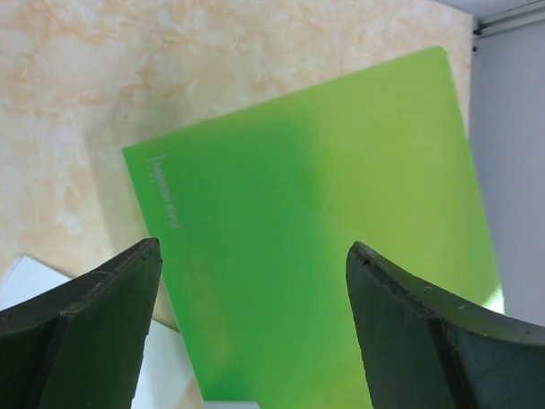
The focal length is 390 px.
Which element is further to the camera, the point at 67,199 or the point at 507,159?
the point at 507,159

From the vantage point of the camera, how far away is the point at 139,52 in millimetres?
348

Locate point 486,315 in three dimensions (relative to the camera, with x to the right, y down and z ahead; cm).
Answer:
(4.4, 2.3, 8.3)

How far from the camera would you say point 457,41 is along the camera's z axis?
2.151 feet

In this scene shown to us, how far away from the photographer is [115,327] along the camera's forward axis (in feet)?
0.330

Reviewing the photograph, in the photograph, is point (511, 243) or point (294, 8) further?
point (511, 243)

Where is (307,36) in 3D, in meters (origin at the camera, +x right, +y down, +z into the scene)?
(0.041, -0.200, 0.464)

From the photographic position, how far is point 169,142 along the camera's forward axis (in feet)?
0.927

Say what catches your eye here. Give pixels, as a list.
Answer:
- green cover (311, 255)

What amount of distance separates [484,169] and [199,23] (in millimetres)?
624

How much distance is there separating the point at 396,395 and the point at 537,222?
2.436 feet

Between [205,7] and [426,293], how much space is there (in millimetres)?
376

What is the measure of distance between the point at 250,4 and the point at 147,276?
372mm

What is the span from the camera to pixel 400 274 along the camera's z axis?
0.108 metres

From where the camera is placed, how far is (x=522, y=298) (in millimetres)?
731

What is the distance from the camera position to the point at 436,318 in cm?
7.9

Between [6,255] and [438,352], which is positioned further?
[6,255]

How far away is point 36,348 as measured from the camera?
64 mm
